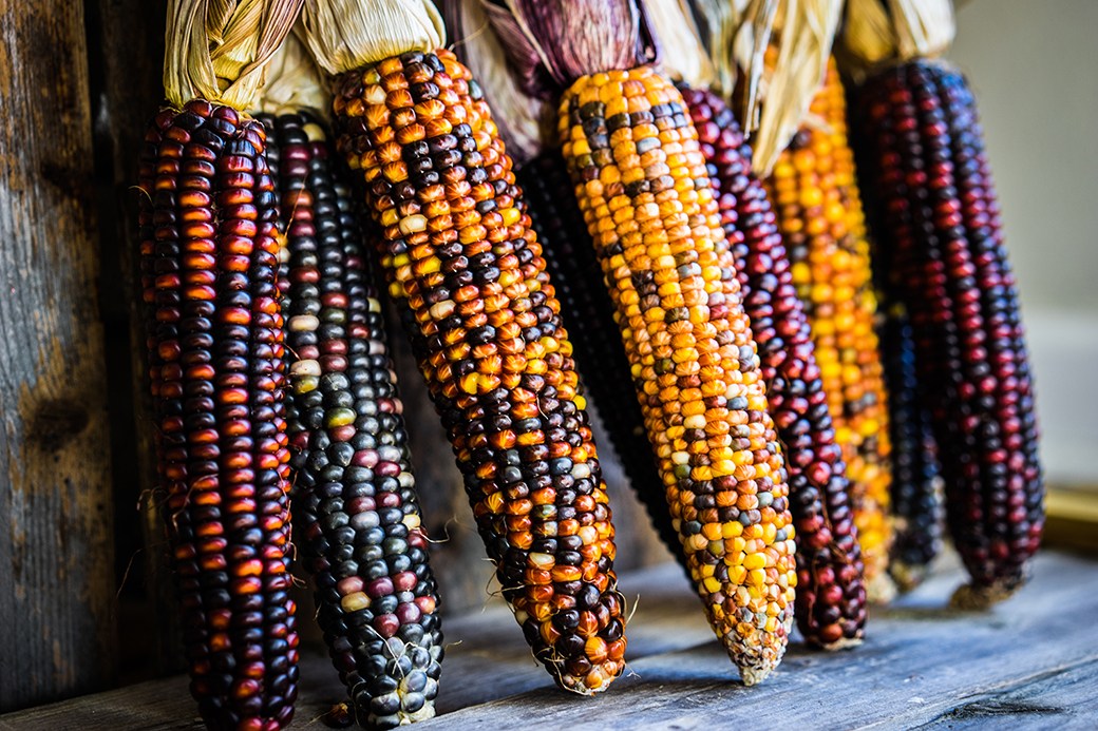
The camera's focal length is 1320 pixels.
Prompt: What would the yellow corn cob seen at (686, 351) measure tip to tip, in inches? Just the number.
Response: 6.8

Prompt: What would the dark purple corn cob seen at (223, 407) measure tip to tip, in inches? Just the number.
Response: 6.3

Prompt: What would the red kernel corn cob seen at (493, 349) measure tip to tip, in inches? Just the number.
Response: 7.0

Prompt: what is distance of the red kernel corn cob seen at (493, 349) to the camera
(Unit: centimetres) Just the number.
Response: 35.4

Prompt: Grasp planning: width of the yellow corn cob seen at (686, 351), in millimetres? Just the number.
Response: 33

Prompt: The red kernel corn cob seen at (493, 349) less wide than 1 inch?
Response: No

